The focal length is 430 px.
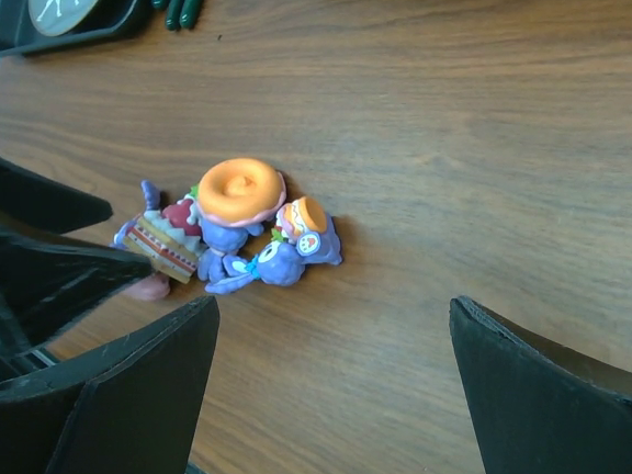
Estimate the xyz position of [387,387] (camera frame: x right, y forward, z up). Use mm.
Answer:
(42, 249, -89)

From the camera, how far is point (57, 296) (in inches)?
9.20

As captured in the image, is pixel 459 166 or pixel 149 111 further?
pixel 149 111

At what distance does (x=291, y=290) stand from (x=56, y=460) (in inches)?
9.20

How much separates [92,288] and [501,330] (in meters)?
0.223

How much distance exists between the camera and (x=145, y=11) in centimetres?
43.3

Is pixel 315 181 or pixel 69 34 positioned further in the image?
pixel 69 34

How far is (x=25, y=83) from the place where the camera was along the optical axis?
589 mm

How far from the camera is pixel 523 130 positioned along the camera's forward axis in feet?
0.746

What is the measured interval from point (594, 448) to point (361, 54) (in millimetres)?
279

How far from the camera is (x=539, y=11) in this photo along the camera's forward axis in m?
0.232

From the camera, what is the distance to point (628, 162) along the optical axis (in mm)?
198

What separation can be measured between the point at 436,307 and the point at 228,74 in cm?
25.7

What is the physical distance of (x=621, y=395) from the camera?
0.059 metres

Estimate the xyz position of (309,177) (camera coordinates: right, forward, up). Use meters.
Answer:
(-0.004, 0.303, 0.041)

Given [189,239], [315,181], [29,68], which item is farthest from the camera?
[29,68]

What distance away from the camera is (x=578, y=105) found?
8.42 inches

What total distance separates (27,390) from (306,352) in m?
0.225

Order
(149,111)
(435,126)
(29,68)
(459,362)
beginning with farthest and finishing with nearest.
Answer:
(29,68) → (149,111) → (435,126) → (459,362)

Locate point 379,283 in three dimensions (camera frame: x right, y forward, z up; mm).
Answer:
(39, 262, -29)

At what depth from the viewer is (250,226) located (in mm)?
294

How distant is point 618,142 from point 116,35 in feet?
1.501

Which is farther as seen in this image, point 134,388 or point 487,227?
point 487,227
